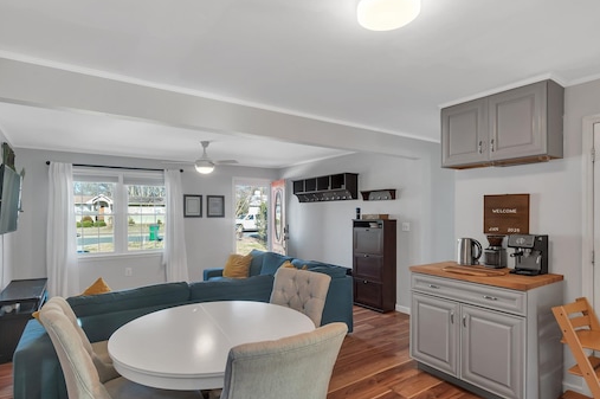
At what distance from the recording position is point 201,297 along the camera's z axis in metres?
2.95

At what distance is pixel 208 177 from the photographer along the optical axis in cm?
675

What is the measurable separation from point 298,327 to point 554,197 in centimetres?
223

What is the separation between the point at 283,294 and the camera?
2833 mm

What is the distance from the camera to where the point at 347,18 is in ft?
6.00

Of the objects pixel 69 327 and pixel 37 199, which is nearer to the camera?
pixel 69 327

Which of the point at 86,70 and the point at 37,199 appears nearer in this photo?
the point at 86,70

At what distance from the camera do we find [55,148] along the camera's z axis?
5.35 meters

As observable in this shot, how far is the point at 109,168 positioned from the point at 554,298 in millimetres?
6023

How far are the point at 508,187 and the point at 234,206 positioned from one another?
4966 millimetres

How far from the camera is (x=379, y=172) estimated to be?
542 centimetres

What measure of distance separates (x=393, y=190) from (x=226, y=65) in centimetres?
335

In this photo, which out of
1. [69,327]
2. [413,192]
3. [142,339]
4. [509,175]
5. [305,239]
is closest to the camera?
[69,327]

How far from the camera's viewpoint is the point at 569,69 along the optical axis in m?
2.52

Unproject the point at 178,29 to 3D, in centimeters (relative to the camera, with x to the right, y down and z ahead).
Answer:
(-64, -89, 194)

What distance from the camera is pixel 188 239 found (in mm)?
6504

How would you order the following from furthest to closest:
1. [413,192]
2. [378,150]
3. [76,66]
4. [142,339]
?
[413,192], [378,150], [76,66], [142,339]

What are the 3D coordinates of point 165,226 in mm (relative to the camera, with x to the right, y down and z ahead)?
(-2321, 475, 6179)

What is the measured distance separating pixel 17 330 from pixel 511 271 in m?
4.36

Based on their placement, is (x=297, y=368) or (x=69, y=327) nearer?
(x=297, y=368)

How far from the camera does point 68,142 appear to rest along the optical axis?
16.1 feet

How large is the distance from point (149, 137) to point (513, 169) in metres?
4.01

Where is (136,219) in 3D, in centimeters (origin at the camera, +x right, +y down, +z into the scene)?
(-280, 35, 616)
